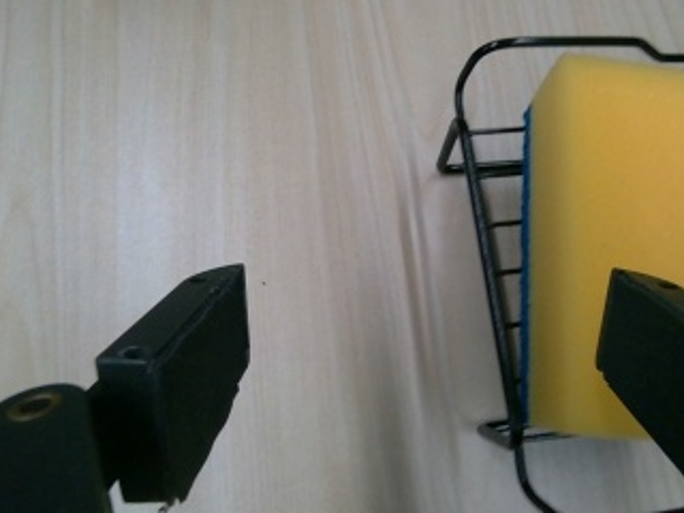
Query: I'm wondering how far the yellow sponge located at (663,246) is from the point at (221,234). Measure in centimeters. Reply in plain English.
Result: Straight-line distance, the point at (221,234) to the yellow sponge located at (663,246): 15 cm.
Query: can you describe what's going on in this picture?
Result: a yellow sponge with a blue side is sitting in a black rack on the right, on a pale surface with a grain pattern. two dark gripper fingers reach in from the lower left and the right edge, and the one on the right overlaps the sponge.
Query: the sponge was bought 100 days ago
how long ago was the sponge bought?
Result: 100 days ago
Query: The yellow sponge located at (663,246) — depth? Measure in centimeters. Use a full sentence.
Result: The distance from the camera to the yellow sponge located at (663,246) is 13 cm.
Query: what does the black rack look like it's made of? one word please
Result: metal
Query: Who's closer to the camera, the point at (221,234) or the point at (550,122)? Use a full sentence.
Result: Between the point at (221,234) and the point at (550,122), the lens is nearest to the point at (550,122).
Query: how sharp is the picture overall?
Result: a bit soft and blurry
